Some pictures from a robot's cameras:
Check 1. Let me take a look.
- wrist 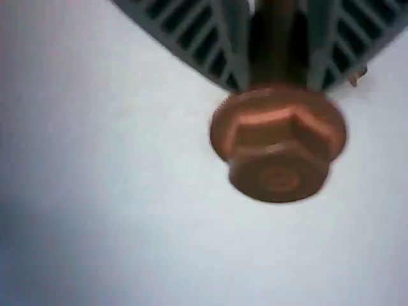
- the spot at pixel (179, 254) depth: 28.8 centimetres
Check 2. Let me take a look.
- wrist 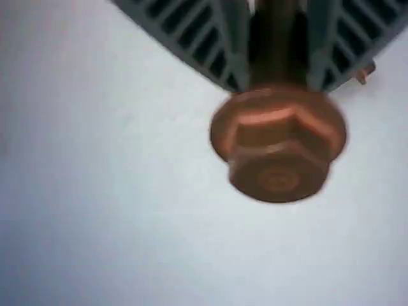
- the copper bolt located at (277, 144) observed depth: 6.6 centimetres
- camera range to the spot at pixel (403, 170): 29.3 centimetres
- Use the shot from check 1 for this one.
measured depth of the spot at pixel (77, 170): 27.5 centimetres
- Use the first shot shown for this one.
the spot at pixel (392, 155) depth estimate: 29.1 centimetres
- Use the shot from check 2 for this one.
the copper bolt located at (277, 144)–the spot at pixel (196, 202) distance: 22.5 centimetres
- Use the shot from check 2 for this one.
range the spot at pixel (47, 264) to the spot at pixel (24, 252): 2.5 centimetres
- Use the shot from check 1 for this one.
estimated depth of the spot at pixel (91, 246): 28.1 centimetres
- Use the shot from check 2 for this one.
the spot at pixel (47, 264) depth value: 27.9 centimetres
